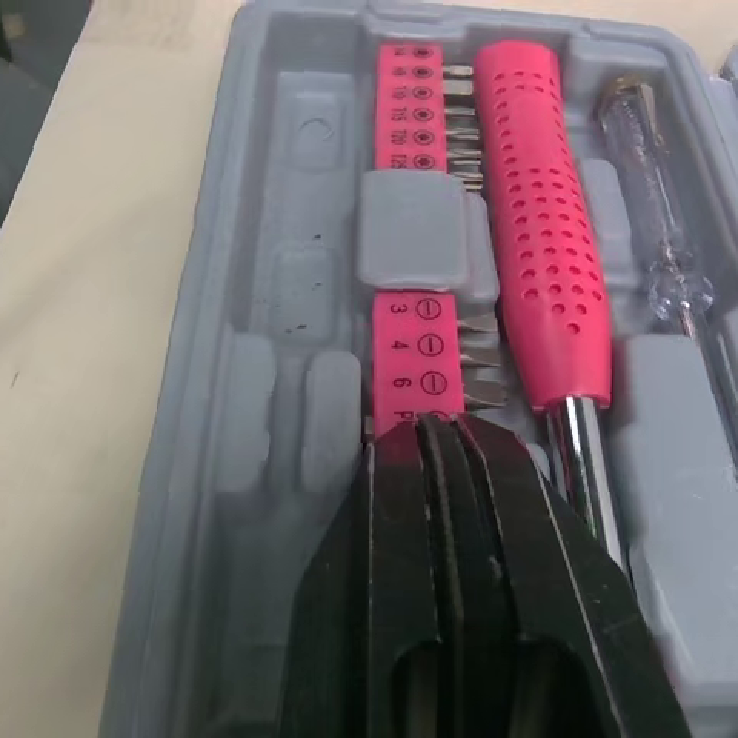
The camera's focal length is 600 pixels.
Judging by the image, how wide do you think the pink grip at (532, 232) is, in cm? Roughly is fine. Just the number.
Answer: 2
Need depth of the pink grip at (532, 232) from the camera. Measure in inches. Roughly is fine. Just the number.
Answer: 5
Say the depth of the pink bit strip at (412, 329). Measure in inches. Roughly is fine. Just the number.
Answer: 4
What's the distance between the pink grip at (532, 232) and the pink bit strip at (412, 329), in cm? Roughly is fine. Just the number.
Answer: 3
